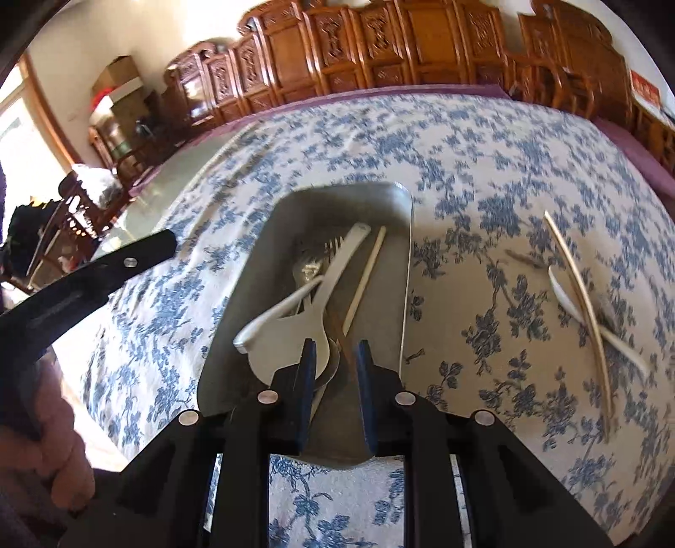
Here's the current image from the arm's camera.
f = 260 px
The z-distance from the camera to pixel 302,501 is 130mm.
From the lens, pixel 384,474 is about 132mm away.
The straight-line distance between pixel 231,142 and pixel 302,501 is 724mm.
